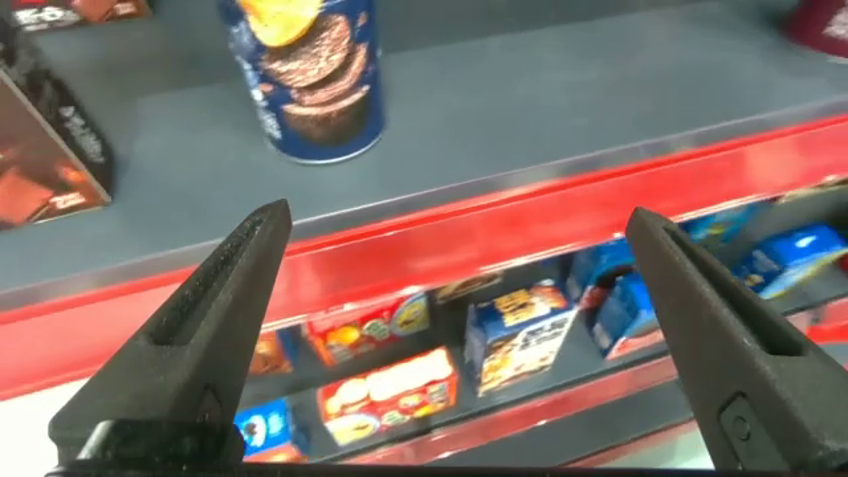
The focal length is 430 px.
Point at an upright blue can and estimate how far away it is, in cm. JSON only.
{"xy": [312, 80], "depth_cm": 18.9}
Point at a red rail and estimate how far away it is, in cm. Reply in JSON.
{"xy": [742, 166], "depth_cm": 24.7}
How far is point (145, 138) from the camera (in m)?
0.241
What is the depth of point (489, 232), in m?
0.220
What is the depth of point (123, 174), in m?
0.223
